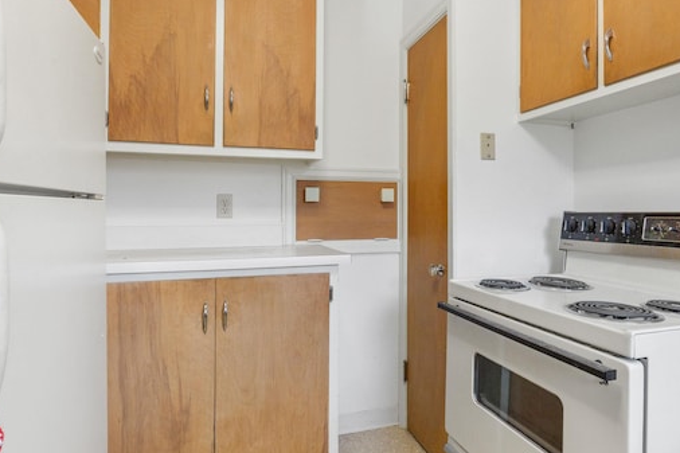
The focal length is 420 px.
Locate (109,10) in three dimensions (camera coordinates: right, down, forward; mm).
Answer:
(-852, -807, 1614)

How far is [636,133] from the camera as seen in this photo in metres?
1.51

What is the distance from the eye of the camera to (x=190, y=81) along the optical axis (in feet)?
5.54

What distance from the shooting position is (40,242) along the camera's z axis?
83 centimetres

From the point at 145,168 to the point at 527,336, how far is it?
168cm

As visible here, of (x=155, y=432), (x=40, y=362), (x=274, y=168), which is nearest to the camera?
(x=40, y=362)

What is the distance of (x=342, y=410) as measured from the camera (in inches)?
89.9

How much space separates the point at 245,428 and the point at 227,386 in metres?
0.17

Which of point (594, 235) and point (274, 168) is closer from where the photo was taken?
point (594, 235)

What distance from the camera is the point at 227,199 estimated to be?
6.67ft

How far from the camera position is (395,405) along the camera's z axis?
7.72ft

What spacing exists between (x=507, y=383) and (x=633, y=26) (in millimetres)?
1156

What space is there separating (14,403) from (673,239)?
1684 millimetres

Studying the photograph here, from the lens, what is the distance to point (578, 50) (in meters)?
1.42

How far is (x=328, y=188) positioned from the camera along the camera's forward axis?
7.16ft

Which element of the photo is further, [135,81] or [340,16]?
[340,16]

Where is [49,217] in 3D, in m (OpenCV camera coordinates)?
(-0.56, -0.02, 0.87)

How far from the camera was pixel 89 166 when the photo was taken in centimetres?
115

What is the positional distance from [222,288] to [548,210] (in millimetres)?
1408

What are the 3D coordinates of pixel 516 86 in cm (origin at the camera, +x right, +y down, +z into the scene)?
(77, -61, 176)

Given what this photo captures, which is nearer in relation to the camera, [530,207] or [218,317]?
[218,317]

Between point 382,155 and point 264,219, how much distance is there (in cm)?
73

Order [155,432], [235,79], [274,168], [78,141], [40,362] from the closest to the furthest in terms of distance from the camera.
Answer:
[40,362] → [78,141] → [155,432] → [235,79] → [274,168]
